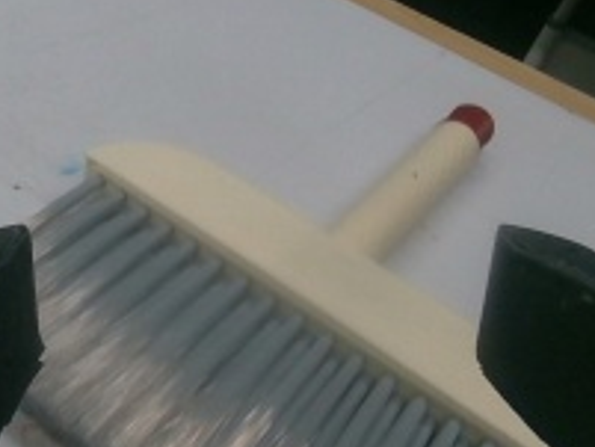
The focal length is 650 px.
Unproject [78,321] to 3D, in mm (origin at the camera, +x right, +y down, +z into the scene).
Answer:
(-58, 26, 164)

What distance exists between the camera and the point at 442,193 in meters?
0.27

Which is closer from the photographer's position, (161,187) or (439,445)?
(439,445)

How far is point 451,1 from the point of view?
176.5 centimetres

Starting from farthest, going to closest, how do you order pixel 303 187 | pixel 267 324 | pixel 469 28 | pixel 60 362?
pixel 469 28 → pixel 303 187 → pixel 267 324 → pixel 60 362

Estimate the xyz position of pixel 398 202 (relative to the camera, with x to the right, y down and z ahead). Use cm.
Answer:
(3.6, -0.7, 24.3)

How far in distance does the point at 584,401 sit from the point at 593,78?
1683mm

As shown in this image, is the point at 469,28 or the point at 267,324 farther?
the point at 469,28

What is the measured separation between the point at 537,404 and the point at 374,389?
84 millimetres

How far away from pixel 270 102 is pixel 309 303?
14.9cm

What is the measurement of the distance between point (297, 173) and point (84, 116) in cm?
8.9

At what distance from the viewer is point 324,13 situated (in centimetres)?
40.7

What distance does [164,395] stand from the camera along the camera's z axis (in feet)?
0.51

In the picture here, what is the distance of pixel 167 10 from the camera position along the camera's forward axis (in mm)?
347

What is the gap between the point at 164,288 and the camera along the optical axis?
0.18 meters

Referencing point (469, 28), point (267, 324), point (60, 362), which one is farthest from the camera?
point (469, 28)

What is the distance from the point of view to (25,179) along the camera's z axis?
0.21 m

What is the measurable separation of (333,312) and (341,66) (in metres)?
0.21

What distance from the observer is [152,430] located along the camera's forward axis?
150 millimetres

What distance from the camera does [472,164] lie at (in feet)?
0.95

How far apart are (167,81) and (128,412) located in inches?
7.04

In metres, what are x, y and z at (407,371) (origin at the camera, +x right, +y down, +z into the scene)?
(0.028, 0.039, 0.172)
